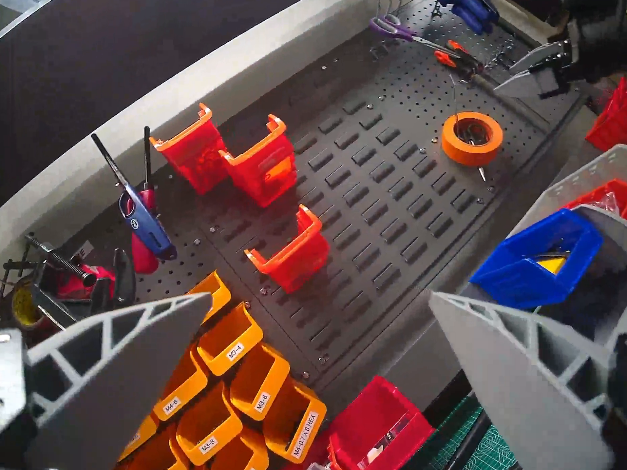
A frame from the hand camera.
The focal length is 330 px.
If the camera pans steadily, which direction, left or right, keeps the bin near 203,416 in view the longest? left
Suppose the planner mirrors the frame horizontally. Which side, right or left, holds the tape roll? left
